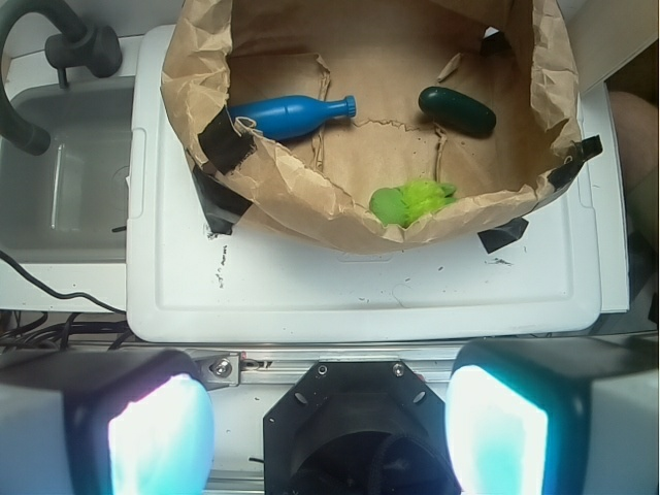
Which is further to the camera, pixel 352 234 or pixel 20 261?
pixel 20 261

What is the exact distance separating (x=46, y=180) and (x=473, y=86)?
47.0 centimetres

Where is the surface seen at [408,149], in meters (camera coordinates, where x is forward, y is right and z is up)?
(0.303, 0.085, 0.093)

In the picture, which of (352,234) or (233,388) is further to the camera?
(233,388)

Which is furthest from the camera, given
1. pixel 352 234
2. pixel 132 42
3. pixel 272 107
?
pixel 132 42

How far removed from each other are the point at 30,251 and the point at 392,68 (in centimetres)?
39.8

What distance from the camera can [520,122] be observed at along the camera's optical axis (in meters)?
0.283

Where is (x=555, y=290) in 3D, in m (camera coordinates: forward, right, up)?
(0.291, 0.215, -0.034)

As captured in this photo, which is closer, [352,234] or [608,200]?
[352,234]

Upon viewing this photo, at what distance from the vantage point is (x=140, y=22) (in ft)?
1.059

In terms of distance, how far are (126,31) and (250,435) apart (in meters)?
0.416

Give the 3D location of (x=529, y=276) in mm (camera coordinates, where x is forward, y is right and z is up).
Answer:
(292, 191, -21)

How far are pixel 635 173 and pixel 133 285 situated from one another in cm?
48.8

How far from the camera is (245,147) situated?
17.7cm

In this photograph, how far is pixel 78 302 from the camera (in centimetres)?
30.8

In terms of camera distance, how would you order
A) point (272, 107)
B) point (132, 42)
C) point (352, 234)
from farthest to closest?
point (132, 42)
point (272, 107)
point (352, 234)

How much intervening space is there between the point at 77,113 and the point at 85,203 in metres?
0.102

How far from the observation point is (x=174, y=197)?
0.306m

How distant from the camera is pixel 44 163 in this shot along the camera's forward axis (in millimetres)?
376

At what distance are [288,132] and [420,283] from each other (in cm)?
17.0

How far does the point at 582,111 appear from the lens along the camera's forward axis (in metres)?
0.306

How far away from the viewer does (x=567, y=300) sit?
0.289 meters

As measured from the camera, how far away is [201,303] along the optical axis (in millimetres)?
297
